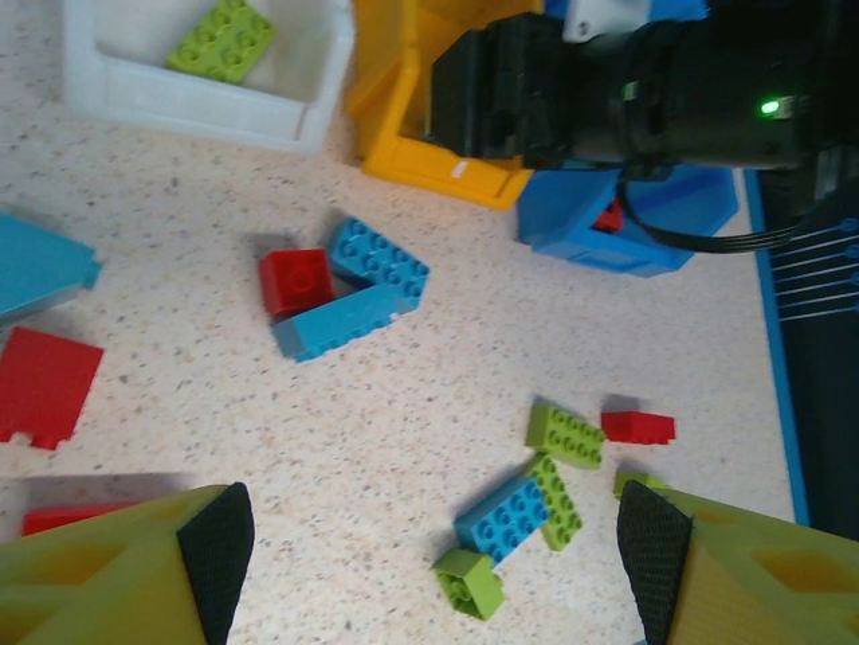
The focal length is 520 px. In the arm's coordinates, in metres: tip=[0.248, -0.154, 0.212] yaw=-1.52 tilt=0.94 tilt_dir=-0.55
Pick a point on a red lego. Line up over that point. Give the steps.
Red lego: pixel (46, 370)
Spot straight below the gripper: (182, 476)
Error right in the picture ≈ -0.061 m
Error up in the picture ≈ 0.041 m
Picture right, in the arm's axes = (cos(yaw), sin(yaw)) = (cos(-1.52), sin(-1.52)) = (0.051, -0.999)
Picture up, in the arm's axes = (-sin(yaw), cos(yaw)) = (0.999, 0.051)
Move = error right × picture right + error up × picture up = -0.061 × (0.051, -0.999) + 0.041 × (0.999, 0.051) = (0.038, 0.063) m
Goal = tip + move = (0.248, -0.154) + (0.038, 0.063) = (0.286, -0.091) m
Distance to move = √(0.038² + 0.063²) = 0.074 m
Lined up already (within 0.02 m)? 0.074 ≥ 0.02, so no
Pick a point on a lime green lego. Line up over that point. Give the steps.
Lime green lego: pixel (228, 43)
Spot straight below the gripper: (182, 476)
Error right in the picture ≈ -0.008 m (measured in the arm's xy plane; from this camera angle, the point appears right of the landing spot)
Error up in the picture ≈ 0.228 m
Picture right, in the arm's axes = (cos(yaw), sin(yaw)) = (cos(-1.52), sin(-1.52)) = (0.051, -0.999)
Picture up, in the arm's axes = (-sin(yaw), cos(yaw)) = (0.999, 0.051)
Move = error right × picture right + error up × picture up = -0.008 × (0.051, -0.999) + 0.228 × (0.999, 0.051) = (0.227, 0.020) m
Goal = tip + move = (0.248, -0.154) + (0.227, 0.020) = (0.475, -0.134) m
Distance to move = √(0.227² + 0.020²) = 0.228 m
Lined up already (within 0.02 m)? 0.228 ≥ 0.02, so no
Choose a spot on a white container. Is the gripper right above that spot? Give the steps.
White container: pixel (121, 40)
Spot straight below the gripper: (182, 476)
Error right in the picture ≈ -0.056 m
Error up in the picture ≈ 0.217 m
Picture right, in the arm's axes = (cos(yaw), sin(yaw)) = (cos(-1.52), sin(-1.52)) = (0.051, -0.999)
Picture up, in the arm's axes = (-sin(yaw), cos(yaw)) = (0.999, 0.051)
Move = error right × picture right + error up × picture up = -0.056 × (0.051, -0.999) + 0.217 × (0.999, 0.051) = (0.214, 0.067) m
Goal = tip + move = (0.248, -0.154) + (0.214, 0.067) = (0.462, -0.087) m
Distance to move = √(0.214² + 0.067²) = 0.224 m
Lined up (within 0.02 m)? 0.224 ≥ 0.02, so no
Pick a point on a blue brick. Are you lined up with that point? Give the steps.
Blue brick: pixel (514, 511)
Spot straight below the gripper: (182, 476)
Error right in the picture ≈ 0.201 m
Error up in the picture ≈ -0.024 m
Picture right, in the arm's axes = (cos(yaw), sin(yaw)) = (cos(-1.52), sin(-1.52)) = (0.051, -0.999)
Picture up, in the arm's axes = (-sin(yaw), cos(yaw)) = (0.999, 0.051)
Move = error right × picture right + error up × picture up = 0.201 × (0.051, -0.999) + (-0.024) × (0.999, 0.051) = (-0.014, -0.202) m
Goal = tip + move = (0.248, -0.154) + (-0.014, -0.202) = (0.234, -0.356) m
Distance to move = √((-0.014)² + (-0.202)²) = 0.202 m
Lined up (within 0.02 m)? 0.202 ≥ 0.02, so no
